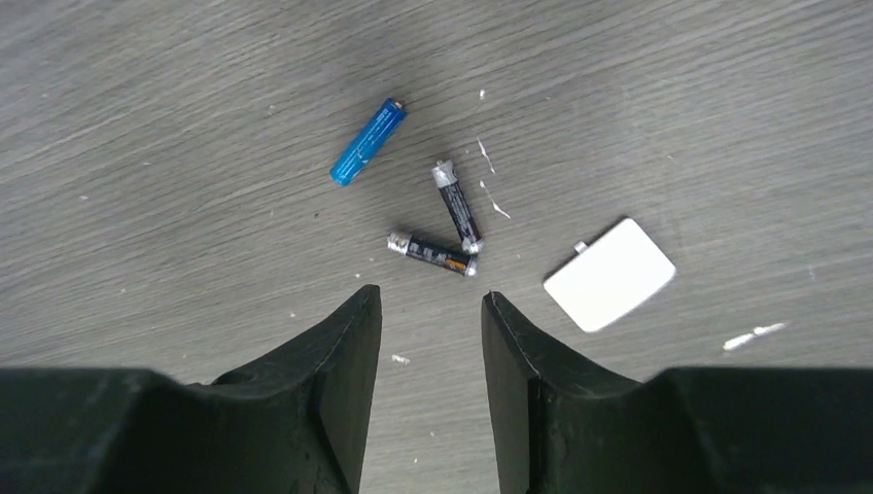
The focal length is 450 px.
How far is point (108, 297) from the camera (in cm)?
24.9
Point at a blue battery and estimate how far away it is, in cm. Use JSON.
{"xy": [364, 146], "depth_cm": 18.9}
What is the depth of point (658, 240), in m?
0.194
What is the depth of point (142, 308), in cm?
24.8
